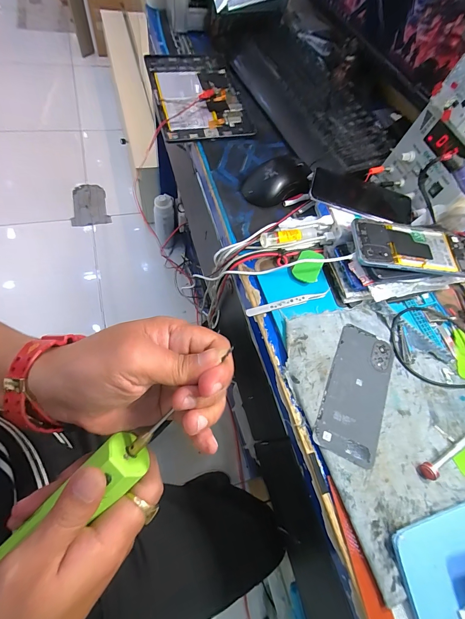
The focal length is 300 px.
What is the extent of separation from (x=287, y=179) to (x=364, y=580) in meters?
0.51

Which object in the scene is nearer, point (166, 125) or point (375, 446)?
point (375, 446)

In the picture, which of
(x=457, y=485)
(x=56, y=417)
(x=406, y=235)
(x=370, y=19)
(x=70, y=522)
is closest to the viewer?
(x=70, y=522)

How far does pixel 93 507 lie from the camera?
0.574ft

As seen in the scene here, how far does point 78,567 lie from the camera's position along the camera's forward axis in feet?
0.55

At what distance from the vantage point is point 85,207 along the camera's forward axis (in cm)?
141.5

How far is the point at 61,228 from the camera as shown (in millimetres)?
1400

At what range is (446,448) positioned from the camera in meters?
0.34

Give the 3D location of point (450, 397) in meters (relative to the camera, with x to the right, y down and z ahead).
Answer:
(0.274, 0.110, 0.374)

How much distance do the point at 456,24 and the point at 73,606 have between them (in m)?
0.82

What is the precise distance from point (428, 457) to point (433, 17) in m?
0.70

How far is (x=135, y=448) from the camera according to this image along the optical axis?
7.83 inches

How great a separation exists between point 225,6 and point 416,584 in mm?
990

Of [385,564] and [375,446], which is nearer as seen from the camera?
[385,564]

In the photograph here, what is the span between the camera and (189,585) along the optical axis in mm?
449

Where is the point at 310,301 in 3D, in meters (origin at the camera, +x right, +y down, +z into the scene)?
(0.105, -0.010, 0.401)

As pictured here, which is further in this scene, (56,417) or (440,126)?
(440,126)

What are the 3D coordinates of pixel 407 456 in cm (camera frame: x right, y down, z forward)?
(19.7, 16.5, 33.4)

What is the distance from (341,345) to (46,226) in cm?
147.2

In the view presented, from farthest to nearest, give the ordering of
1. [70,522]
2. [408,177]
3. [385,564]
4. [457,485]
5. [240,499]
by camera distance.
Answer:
[240,499], [408,177], [457,485], [385,564], [70,522]

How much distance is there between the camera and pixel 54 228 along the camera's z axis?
139.4cm

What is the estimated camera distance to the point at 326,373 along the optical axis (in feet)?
1.19

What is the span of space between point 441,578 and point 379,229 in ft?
1.27
